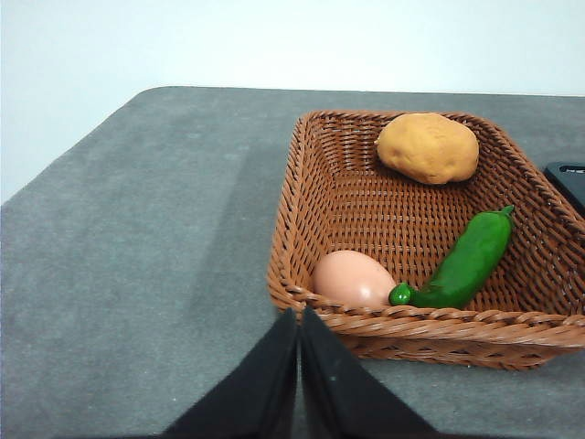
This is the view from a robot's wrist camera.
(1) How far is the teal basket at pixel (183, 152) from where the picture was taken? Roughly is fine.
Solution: teal basket not found
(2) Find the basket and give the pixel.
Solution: (303, 201)
